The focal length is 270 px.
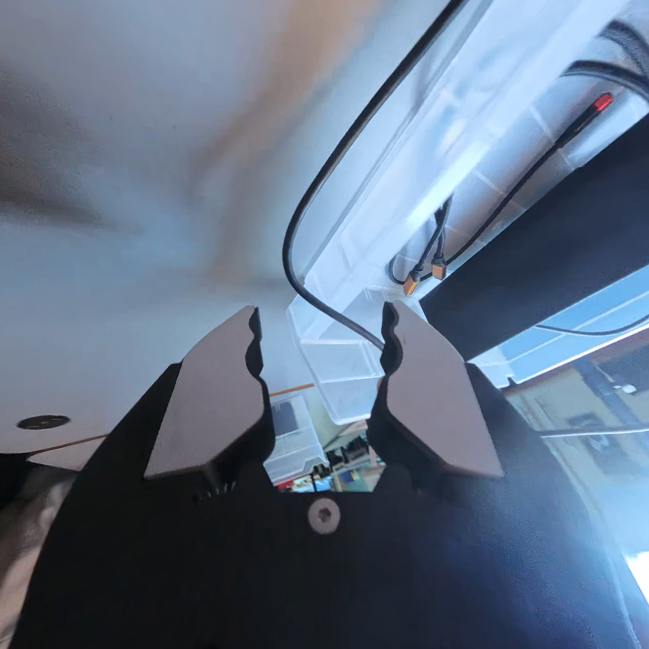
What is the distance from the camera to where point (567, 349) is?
0.933 feet

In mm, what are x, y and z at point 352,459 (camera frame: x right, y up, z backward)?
(461, -2264, -4554)

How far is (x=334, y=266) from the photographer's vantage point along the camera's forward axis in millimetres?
146

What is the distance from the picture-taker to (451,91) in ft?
0.341

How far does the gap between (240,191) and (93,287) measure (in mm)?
99

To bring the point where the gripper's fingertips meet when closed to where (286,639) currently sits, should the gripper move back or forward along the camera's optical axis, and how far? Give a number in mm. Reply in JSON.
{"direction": "back", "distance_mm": 107}

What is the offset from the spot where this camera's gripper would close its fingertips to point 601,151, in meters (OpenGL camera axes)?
(0.174, 0.100, -0.026)

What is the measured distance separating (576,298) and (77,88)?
10.43 inches

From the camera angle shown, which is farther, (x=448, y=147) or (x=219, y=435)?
(x=448, y=147)

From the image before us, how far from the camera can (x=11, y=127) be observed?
0.090 meters

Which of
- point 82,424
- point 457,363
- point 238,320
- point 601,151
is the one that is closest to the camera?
point 457,363

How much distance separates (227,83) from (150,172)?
4.7 cm

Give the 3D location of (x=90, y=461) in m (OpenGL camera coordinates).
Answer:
(-0.053, -0.031, -0.062)

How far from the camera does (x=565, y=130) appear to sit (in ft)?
0.522

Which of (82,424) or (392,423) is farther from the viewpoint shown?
(82,424)

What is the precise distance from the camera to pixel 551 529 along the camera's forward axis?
0.051 metres

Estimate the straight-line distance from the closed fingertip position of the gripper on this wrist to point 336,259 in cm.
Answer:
2.7

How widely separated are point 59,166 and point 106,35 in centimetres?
4.9

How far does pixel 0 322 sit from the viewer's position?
5.90 inches

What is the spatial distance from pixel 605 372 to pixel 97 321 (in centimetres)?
228.1

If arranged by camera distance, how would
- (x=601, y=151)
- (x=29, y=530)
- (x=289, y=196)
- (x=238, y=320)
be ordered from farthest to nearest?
(x=29, y=530), (x=601, y=151), (x=289, y=196), (x=238, y=320)

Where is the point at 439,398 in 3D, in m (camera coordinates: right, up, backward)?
(0.033, -0.021, -0.078)

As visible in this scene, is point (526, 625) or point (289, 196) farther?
point (289, 196)

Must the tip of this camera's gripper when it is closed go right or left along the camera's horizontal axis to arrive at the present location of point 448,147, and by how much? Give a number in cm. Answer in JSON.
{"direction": "right", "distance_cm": 4.5}

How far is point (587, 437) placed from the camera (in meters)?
3.580

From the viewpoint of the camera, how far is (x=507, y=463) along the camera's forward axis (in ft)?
0.203

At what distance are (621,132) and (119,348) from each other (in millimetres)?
368
